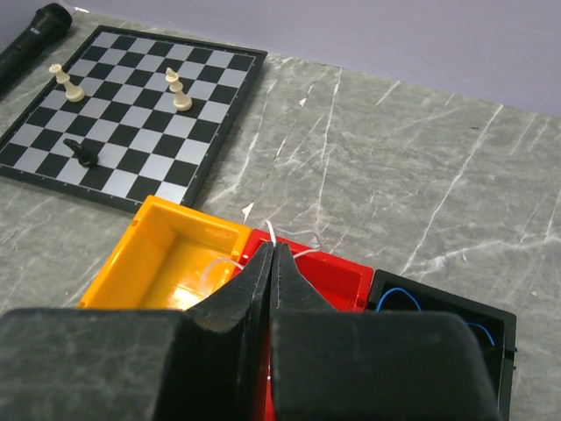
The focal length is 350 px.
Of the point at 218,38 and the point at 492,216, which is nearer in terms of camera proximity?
the point at 492,216

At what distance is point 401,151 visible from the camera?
46.6 centimetres

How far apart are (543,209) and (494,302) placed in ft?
0.467

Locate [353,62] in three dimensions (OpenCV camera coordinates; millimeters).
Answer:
(104, -228, 536)

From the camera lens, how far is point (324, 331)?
33mm

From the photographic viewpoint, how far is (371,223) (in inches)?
16.45

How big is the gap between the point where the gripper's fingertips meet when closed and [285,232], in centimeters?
26.8

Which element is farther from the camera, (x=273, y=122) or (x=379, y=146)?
(x=273, y=122)

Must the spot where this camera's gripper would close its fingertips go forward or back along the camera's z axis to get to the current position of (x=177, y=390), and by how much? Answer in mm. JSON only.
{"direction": "back", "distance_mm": 115}

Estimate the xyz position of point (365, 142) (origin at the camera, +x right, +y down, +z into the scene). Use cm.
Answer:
(10.9, -9.1, 47.5)

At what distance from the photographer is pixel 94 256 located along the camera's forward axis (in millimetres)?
416

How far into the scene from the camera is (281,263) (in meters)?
0.117

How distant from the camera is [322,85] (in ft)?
1.744

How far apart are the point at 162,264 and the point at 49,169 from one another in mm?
215

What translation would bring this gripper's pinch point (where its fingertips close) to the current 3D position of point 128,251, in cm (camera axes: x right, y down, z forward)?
(-15.1, 2.4, 19.0)

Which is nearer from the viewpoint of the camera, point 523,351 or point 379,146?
point 523,351

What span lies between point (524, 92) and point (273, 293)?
0.537 m

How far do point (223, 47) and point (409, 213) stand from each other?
39.1 cm

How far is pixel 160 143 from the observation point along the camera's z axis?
1.532 ft

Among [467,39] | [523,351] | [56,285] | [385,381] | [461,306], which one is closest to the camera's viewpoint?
[385,381]

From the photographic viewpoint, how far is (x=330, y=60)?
21.61 inches

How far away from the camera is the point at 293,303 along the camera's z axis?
0.272ft

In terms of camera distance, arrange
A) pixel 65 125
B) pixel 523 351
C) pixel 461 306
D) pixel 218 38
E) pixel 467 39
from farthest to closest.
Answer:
pixel 218 38, pixel 65 125, pixel 467 39, pixel 523 351, pixel 461 306

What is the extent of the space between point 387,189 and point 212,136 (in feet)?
0.792

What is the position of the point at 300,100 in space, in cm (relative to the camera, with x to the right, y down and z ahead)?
(2.0, -16.3, 52.0)

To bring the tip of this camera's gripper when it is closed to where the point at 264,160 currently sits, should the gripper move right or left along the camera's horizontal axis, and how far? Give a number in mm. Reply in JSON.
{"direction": "left", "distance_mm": 25}

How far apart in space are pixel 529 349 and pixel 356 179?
0.259 metres
